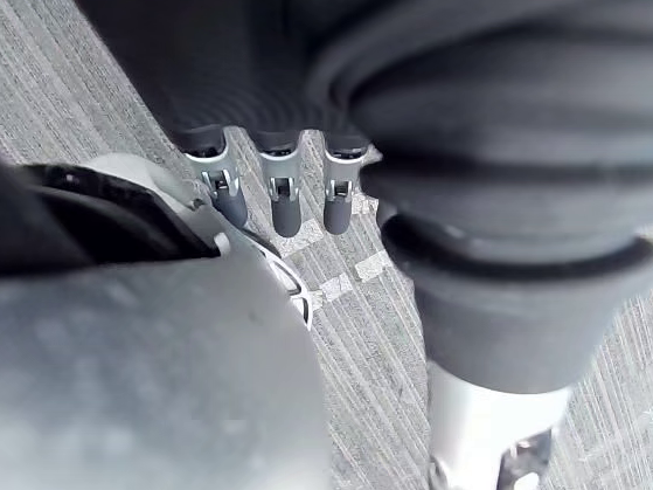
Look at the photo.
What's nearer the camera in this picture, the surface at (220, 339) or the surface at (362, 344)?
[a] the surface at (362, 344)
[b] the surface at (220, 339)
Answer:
[b] the surface at (220, 339)
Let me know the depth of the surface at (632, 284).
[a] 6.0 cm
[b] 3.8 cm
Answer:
[a] 6.0 cm
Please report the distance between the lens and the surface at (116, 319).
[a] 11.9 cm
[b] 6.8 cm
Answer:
[b] 6.8 cm
